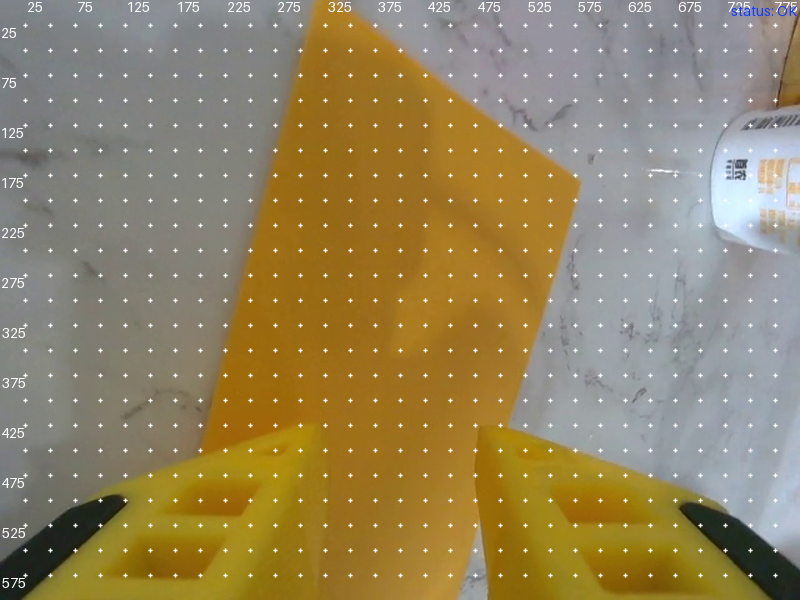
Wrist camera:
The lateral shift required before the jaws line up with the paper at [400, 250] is 0.1 cm to the left.
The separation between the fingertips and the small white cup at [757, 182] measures 20.9 cm.
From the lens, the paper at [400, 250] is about 10.7 cm away.
